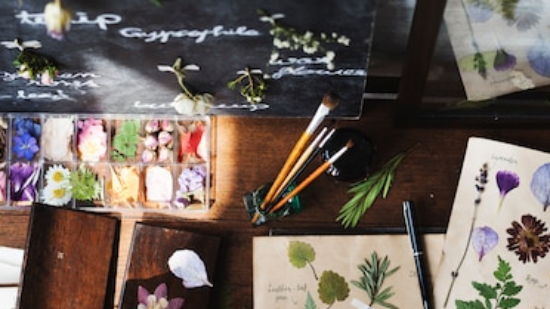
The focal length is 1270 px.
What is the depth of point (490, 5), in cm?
119.5
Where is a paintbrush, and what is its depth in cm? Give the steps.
Pixel: (300, 147)
Edge pixels: (262, 209), (333, 93)
Apparent size = sqrt((333 - 262)^2 + (209 - 93)^2) = 136 px
Real size: about 14.0 cm
Depth = focal length * real size / apparent size = 1270 * 14.0 / 136 = 130.7 cm
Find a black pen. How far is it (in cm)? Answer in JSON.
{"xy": [419, 262], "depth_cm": 135.5}
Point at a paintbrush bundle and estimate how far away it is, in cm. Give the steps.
Pixel: (297, 169)
Edge pixels: (256, 223), (337, 99)
Apparent size = sqrt((337 - 256)^2 + (223 - 99)^2) = 148 px
Real size: about 15.9 cm
Depth = focal length * real size / apparent size = 1270 * 15.9 / 148 = 136.4 cm
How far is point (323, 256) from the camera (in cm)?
136.5
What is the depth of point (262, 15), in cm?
117.2
